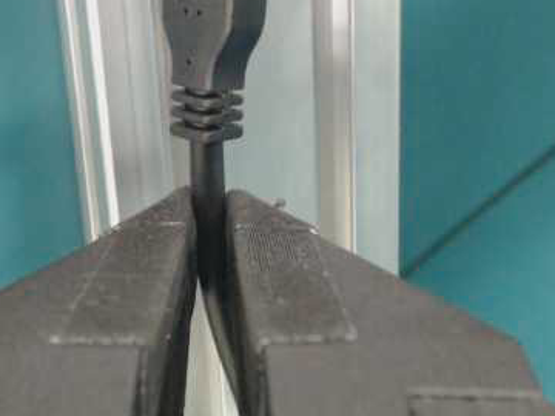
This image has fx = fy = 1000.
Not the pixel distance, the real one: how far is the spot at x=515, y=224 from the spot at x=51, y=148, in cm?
Approx. 12.2 cm
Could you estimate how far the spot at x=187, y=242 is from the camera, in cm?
Approx. 13.1 cm
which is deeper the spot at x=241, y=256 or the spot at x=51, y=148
The spot at x=51, y=148
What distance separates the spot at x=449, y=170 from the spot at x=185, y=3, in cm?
Approx. 12.8 cm
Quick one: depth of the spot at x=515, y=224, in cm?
Approx. 25.9 cm
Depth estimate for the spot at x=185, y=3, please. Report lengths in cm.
Approx. 13.1 cm
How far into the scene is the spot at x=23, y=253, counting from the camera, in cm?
Approx. 20.8 cm
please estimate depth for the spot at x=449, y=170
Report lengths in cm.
Approx. 24.5 cm
